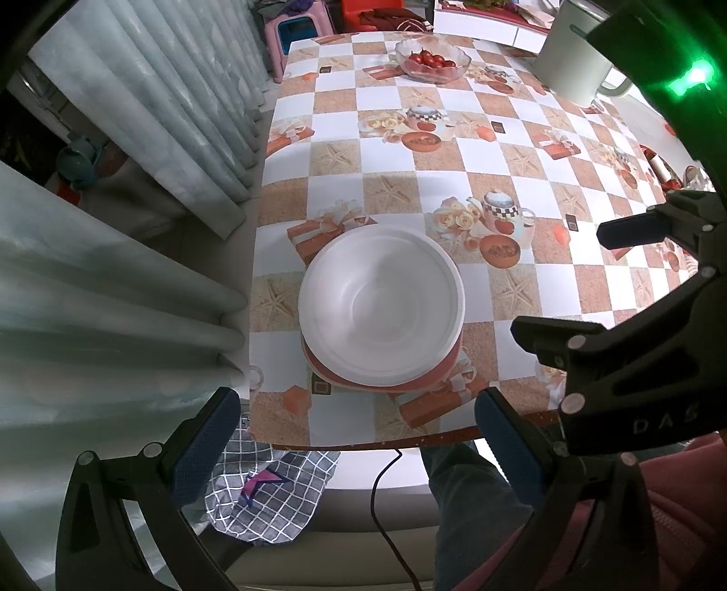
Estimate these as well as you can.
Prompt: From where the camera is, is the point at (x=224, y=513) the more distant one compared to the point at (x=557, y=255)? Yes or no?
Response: yes

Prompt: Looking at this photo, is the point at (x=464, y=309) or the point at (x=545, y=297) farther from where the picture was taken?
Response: the point at (x=545, y=297)

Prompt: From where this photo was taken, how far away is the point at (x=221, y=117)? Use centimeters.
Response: 61.3 centimeters

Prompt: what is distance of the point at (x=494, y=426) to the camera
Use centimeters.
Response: 8.5 centimeters

